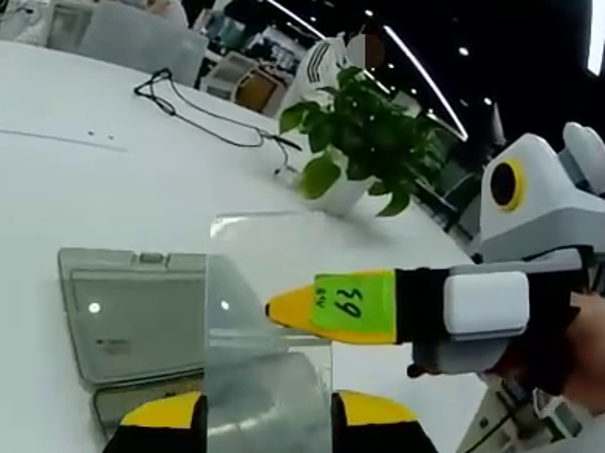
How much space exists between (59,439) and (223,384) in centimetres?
12.0

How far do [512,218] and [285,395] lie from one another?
0.134m

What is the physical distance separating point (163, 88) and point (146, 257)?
2.422 feet

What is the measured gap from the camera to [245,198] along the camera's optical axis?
515 millimetres

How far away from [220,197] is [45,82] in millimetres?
445

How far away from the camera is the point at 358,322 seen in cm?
10.7

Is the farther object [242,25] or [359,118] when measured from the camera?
[242,25]

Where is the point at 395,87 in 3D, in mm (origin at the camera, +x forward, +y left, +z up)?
(4842, -1546, 2269)

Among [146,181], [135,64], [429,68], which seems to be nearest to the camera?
[146,181]

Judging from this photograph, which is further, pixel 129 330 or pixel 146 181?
pixel 146 181

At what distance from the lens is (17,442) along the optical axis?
0.093m

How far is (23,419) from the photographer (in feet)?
0.350

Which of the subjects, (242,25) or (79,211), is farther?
(242,25)

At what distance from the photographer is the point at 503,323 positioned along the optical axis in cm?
9.1

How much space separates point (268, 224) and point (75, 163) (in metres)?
0.322

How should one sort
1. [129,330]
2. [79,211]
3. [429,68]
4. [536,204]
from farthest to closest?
[429,68], [79,211], [129,330], [536,204]

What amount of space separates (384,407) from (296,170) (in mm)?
742

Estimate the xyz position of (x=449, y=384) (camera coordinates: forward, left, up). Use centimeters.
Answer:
(42.5, -23.4, -23.5)

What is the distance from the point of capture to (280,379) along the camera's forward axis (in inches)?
4.42

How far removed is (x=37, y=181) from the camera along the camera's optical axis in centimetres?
25.7

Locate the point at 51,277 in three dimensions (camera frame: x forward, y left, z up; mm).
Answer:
(195, 192, -36)

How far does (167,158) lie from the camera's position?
47.3 centimetres

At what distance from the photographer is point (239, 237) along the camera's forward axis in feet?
0.462
